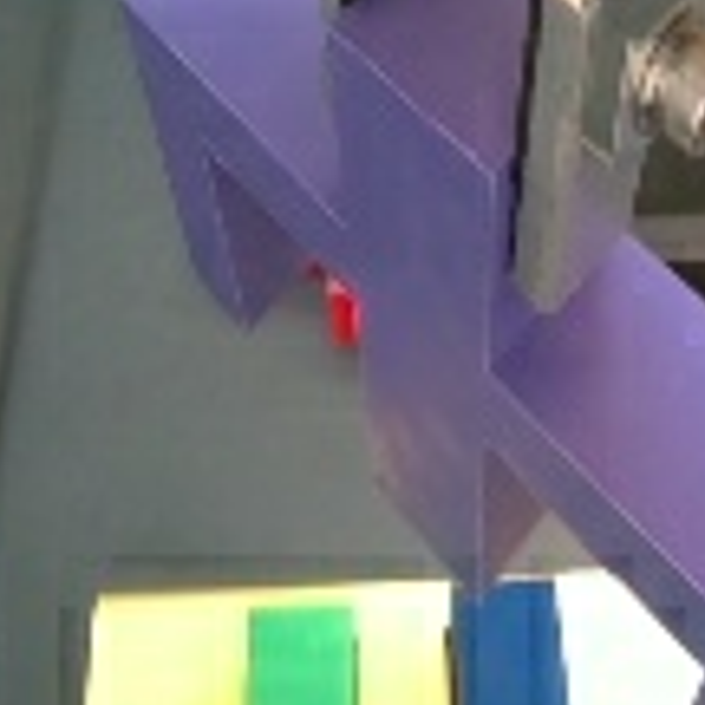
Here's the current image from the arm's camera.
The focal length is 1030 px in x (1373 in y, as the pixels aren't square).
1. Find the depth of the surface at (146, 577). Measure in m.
It's roughly 0.454 m from the lens.
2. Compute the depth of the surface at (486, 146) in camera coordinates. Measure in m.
Depth: 0.135 m.
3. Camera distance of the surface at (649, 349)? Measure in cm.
16.1 cm or so.
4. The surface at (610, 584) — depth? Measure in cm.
It's roughly 38.6 cm from the lens.
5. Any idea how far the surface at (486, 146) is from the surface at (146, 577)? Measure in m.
Roughly 0.350 m in a straight line.
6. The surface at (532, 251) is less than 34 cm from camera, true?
yes
